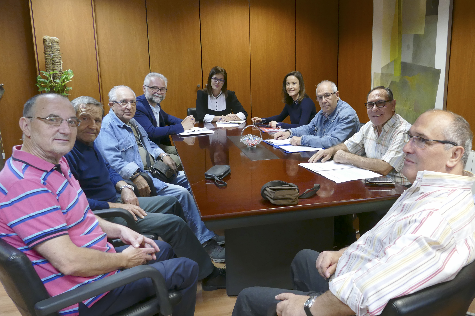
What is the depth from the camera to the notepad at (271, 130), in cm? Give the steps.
Edges: (260, 128), (287, 129)
Physical size across the line of sight ≈ 25.5 cm
Size in pixels = √((287 − 260)² + (129 − 128)²) = 27 px
Focal length ≈ 330 px
Depth = focal length × physical size / size in pixels = 330 × 25.5 / 27 = 311.7 cm
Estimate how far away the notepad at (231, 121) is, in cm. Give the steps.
Edges: (218, 121), (244, 122)
Physical size across the line of sight ≈ 27.7 cm
Size in pixels = √((244 − 218)² + (122 − 121)²) = 26 px
Depth = focal length × physical size / size in pixels = 330 × 27.7 / 26 = 351.6 cm
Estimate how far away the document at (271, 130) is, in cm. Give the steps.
Edges: (260, 129), (287, 129)
Physical size across the line of sight ≈ 25.8 cm
Size in pixels = 287 − 260 = 27 px
Depth = focal length × physical size / size in pixels = 330 × 25.8 / 27 = 315.3 cm
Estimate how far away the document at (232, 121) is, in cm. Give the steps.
Edges: (217, 121), (244, 122)
Physical size across the line of sight ≈ 27.9 cm
Size in pixels = √((244 − 217)² + (122 − 121)²) = 27 px
Depth = focal length × physical size / size in pixels = 330 × 27.9 / 27 = 341.0 cm
